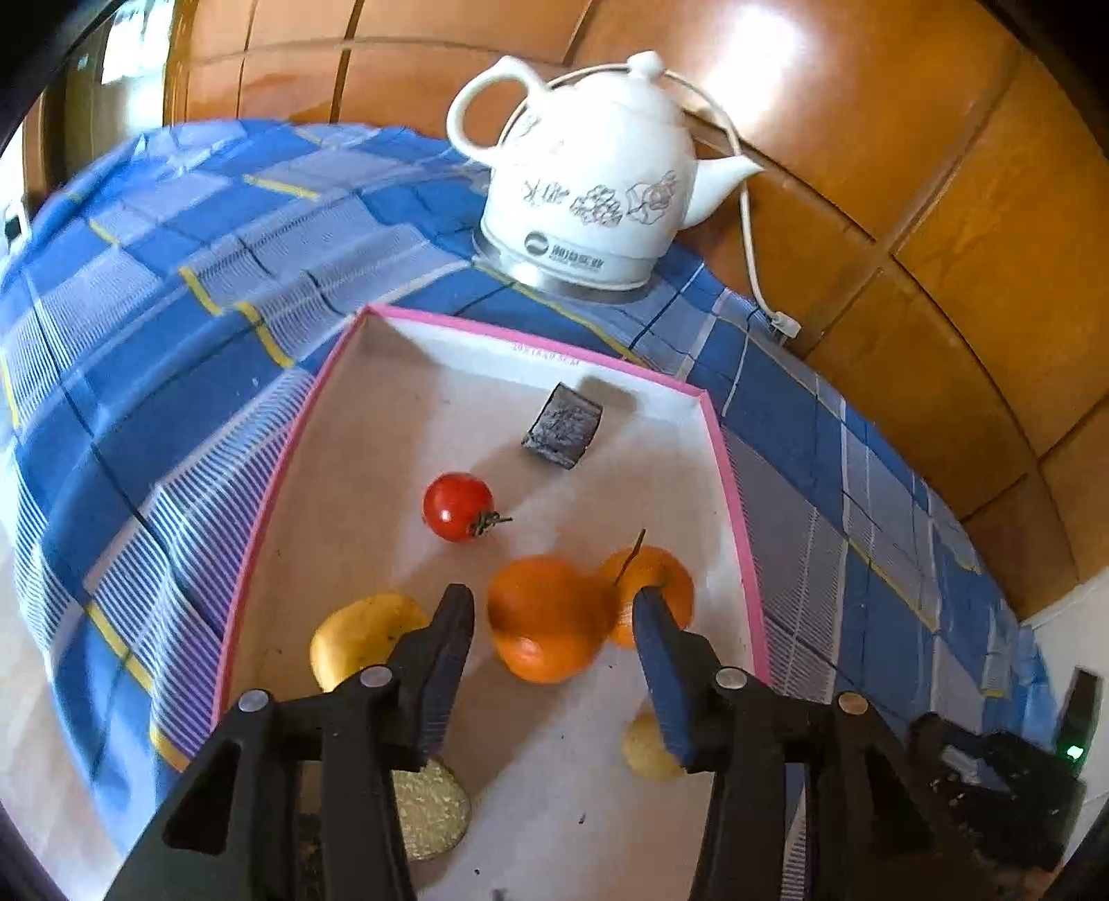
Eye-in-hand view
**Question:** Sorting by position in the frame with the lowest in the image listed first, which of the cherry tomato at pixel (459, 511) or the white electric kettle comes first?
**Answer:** the cherry tomato

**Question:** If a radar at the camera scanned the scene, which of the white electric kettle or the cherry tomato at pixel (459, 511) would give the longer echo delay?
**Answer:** the white electric kettle

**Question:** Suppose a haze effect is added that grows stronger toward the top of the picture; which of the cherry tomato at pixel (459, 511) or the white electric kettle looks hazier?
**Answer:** the white electric kettle

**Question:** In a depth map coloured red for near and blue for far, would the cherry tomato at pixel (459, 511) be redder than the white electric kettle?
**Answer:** yes

